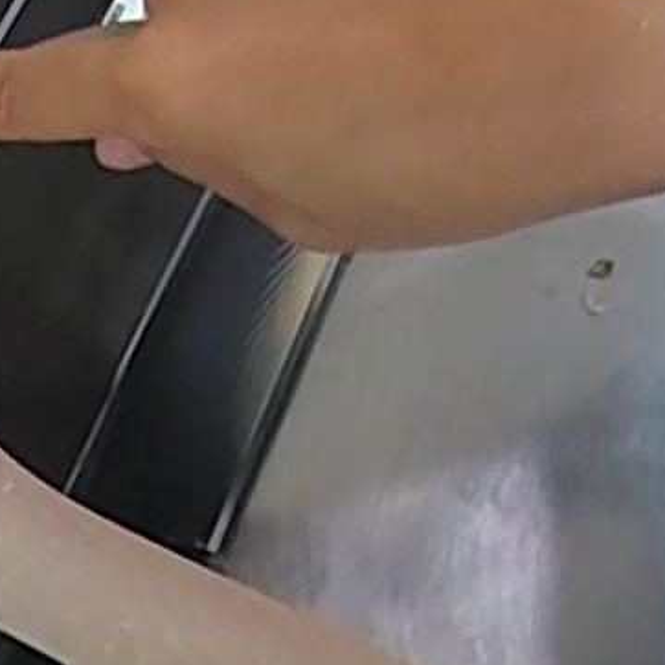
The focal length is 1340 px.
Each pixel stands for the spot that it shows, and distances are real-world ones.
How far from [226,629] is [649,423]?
30.8cm

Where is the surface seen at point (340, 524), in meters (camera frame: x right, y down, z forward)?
(0.003, 0.071, 0.513)

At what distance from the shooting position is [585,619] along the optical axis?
51.0 centimetres

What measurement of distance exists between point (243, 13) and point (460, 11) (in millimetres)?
37

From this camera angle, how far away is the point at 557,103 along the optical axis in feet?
0.693

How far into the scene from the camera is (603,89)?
0.688 feet

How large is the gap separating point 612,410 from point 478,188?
12.97 inches

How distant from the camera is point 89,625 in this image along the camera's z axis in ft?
0.895

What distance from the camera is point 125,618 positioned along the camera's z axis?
0.272 m

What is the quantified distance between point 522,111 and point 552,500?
0.330 metres

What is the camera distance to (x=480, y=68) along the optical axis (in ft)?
0.690

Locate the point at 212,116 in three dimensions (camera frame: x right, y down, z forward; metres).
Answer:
(-0.020, -0.036, 0.223)

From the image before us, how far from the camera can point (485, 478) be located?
52.2cm

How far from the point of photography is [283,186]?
23.0 cm

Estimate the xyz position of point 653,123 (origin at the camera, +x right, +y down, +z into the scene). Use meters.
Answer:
(0.051, -0.033, 0.213)

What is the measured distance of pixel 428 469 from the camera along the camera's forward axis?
51.9 centimetres
